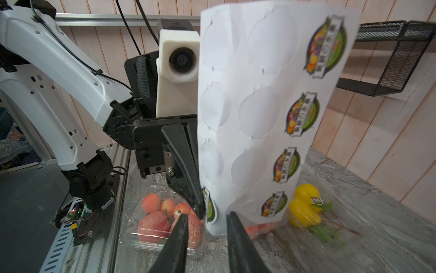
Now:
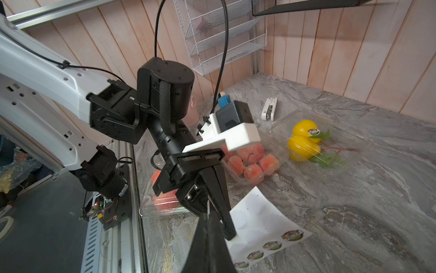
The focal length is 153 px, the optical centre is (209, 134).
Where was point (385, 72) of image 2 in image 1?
[389, 159]
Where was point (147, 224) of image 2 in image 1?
[122, 252]
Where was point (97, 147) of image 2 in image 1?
[97, 150]
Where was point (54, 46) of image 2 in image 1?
[89, 46]
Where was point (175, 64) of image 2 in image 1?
moved
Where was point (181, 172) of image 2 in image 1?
moved
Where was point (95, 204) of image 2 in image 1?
[72, 210]
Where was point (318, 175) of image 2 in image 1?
[314, 249]
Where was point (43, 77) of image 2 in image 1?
[76, 81]
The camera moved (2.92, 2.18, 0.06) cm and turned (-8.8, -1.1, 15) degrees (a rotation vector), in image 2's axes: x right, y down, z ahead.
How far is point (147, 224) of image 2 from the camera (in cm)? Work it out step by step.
Match in image 1: (122, 252)
Lens distortion: small, but non-square pixels can throw off triangulation
Estimated depth ≈ 37.2 cm
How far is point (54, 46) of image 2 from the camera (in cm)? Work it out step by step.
Match in image 1: (89, 46)
Lens distortion: small, but non-square pixels can throw off triangulation
Estimated depth ≈ 50.1 cm
